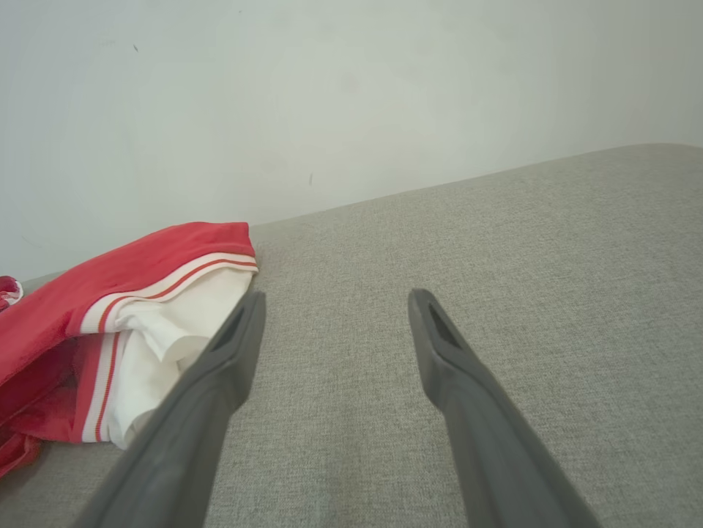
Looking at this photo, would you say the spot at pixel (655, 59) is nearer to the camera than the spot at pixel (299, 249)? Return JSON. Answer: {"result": false}
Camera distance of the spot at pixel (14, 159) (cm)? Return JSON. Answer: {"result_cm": 61.6}
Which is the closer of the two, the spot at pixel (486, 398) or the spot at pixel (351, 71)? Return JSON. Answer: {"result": "spot at pixel (486, 398)"}
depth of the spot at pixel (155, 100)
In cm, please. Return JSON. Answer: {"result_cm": 55.9}
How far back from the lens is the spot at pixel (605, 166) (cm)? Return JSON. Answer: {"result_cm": 37.0}
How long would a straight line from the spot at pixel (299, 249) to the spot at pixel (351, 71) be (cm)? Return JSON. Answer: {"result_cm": 31.5}
